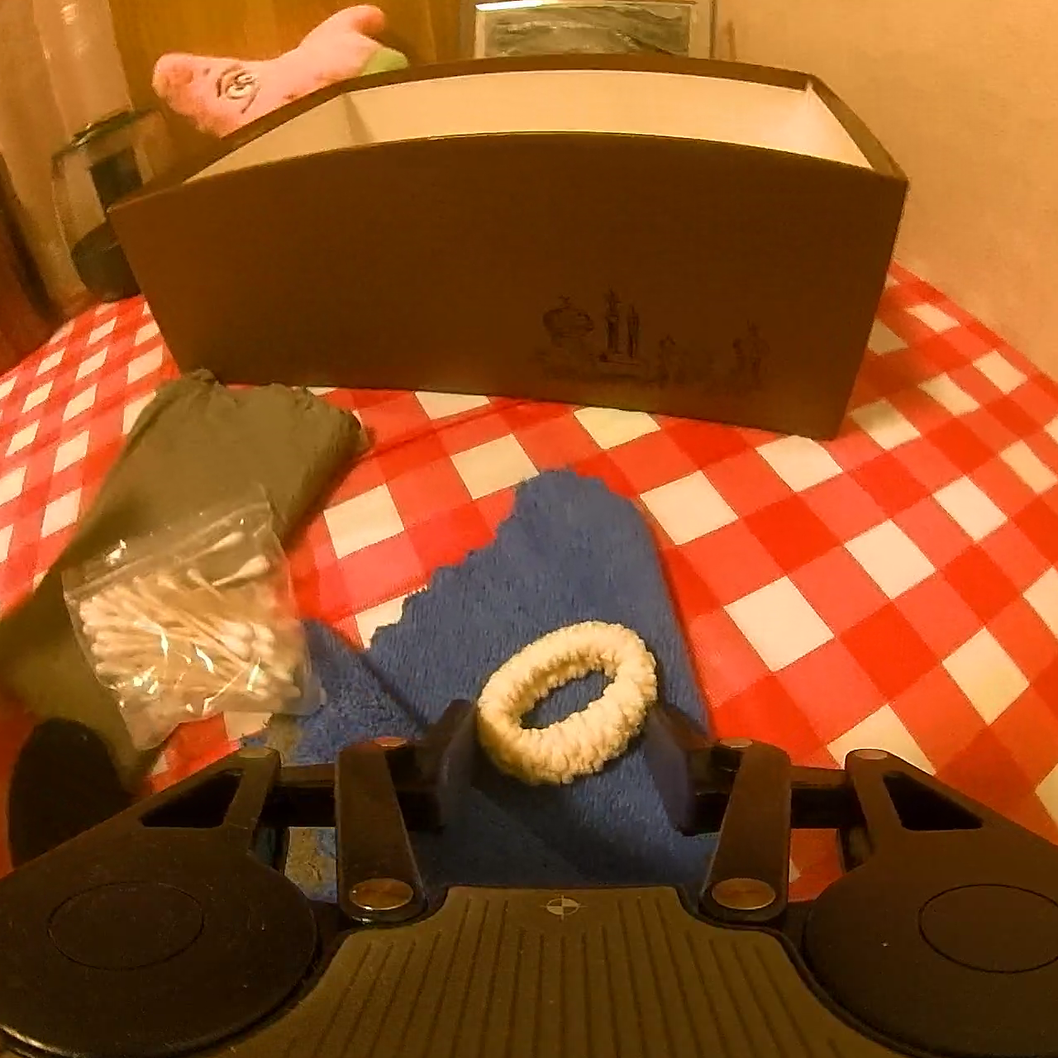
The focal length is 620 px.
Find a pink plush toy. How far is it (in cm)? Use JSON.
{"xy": [221, 94], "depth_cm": 34.8}
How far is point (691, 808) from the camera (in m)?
0.095
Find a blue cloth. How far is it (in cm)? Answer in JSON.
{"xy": [574, 550], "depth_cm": 19.6}
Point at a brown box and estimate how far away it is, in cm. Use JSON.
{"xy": [638, 232], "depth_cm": 18.5}
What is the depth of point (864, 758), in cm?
8.5
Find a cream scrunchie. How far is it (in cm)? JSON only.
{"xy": [574, 747], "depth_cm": 15.1}
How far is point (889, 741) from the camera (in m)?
0.163
